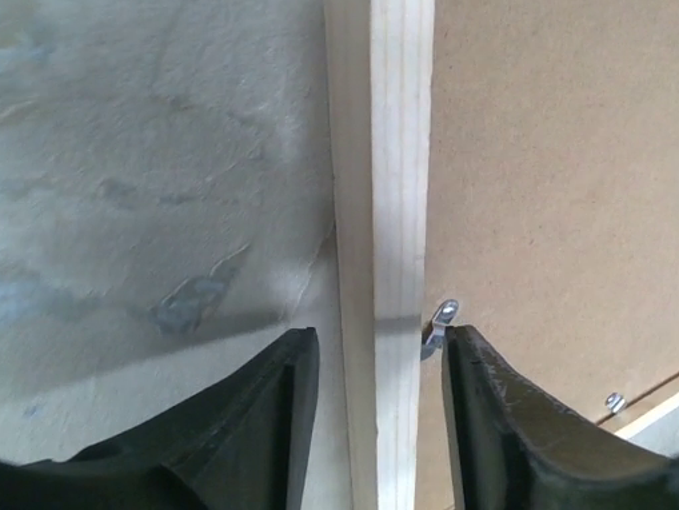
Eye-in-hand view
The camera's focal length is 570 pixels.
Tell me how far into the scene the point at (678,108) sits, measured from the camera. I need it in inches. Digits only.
7.2
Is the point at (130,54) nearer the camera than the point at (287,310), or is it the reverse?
point at (130,54)
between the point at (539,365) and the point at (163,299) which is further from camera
point at (539,365)
